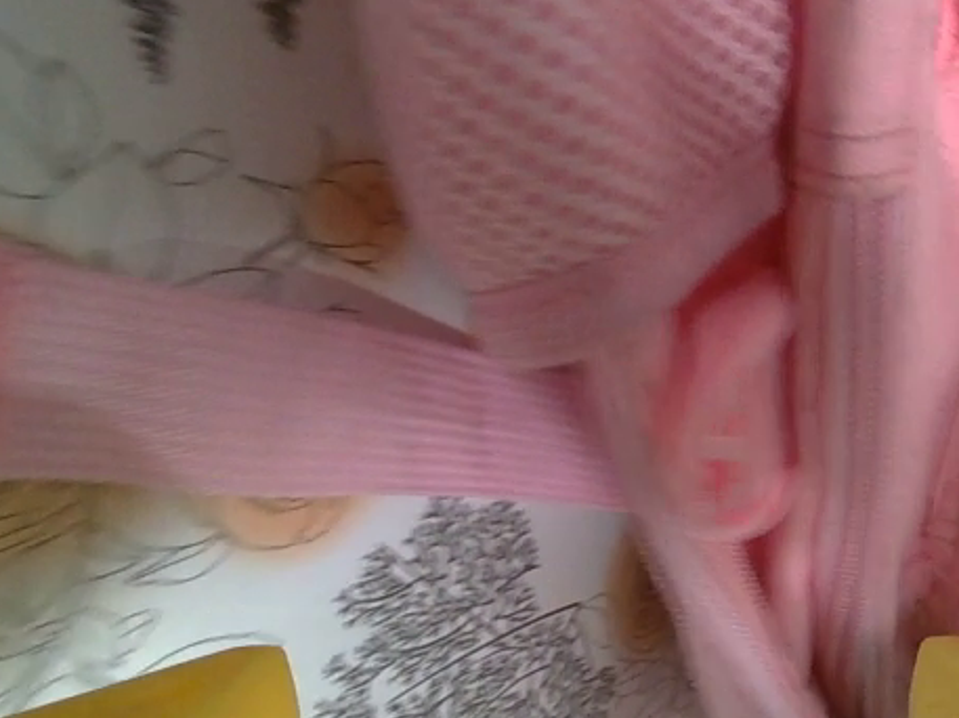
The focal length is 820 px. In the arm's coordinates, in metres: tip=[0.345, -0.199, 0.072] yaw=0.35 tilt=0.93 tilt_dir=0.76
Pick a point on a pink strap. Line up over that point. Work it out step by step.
Pink strap: at (225, 389)
Where the gripper would land: (327, 573)
Offset right in the image ≈ -0.014 m
Offset up in the image ≈ 0.032 m
Image right, in the arm's axes = (cos(yaw), sin(yaw)) = (cos(0.35), sin(0.35)) = (0.939, 0.343)
Image up, in the arm's axes = (-sin(yaw), cos(yaw)) = (-0.343, 0.939)
Move = offset right × image right + offset up × image up = -0.014 × (0.939, 0.343) + 0.032 × (-0.343, 0.939) = (-0.024, 0.025) m
New position = tip + move = (0.345, -0.199) + (-0.024, 0.025) = (0.321, -0.174) m
Distance to move = √((-0.024)² + 0.025²) = 0.035 m
Lined up before the move (within 0.02 m)? 0.035 ≥ 0.02, so no
